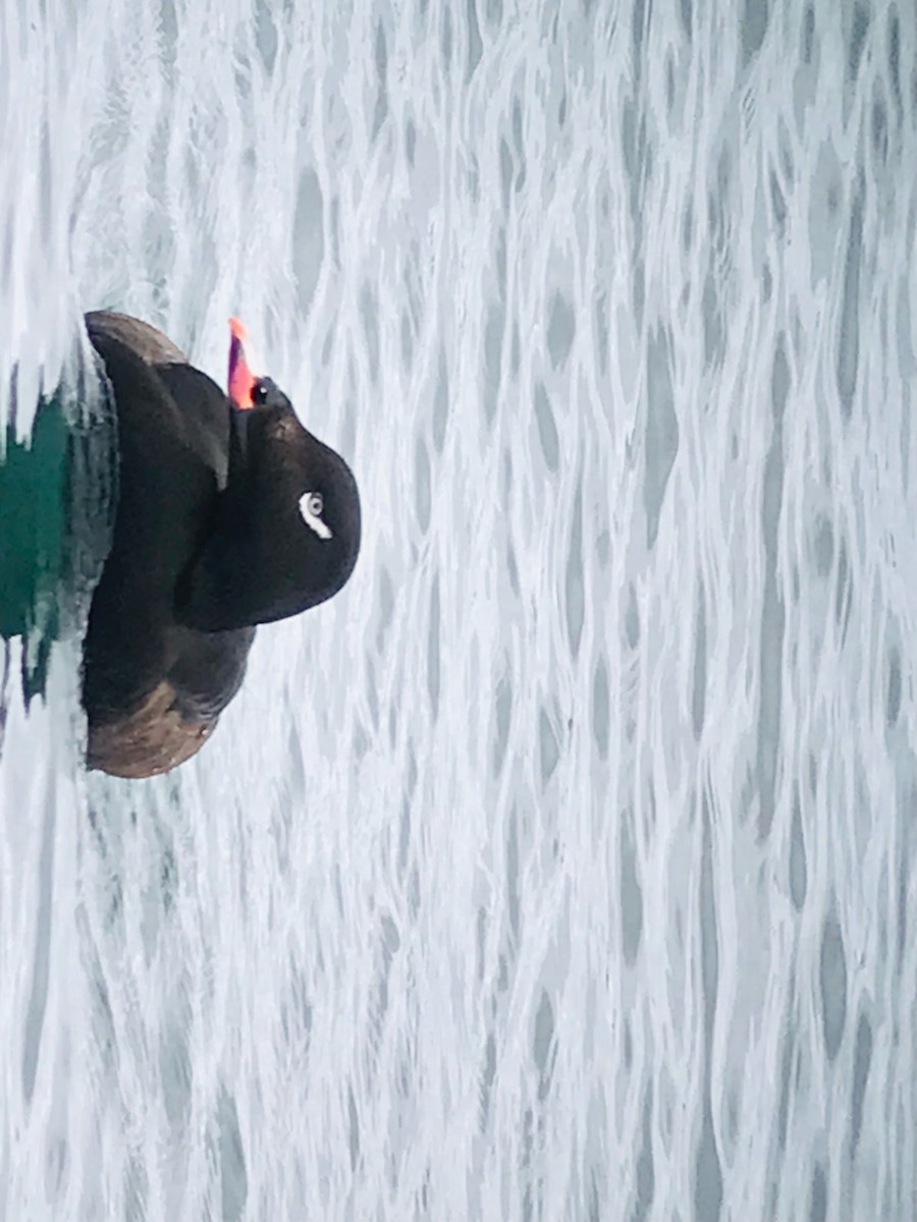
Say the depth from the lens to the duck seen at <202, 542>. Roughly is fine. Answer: From where the picture was taken, the duck seen at <202, 542> is about 43 in away.
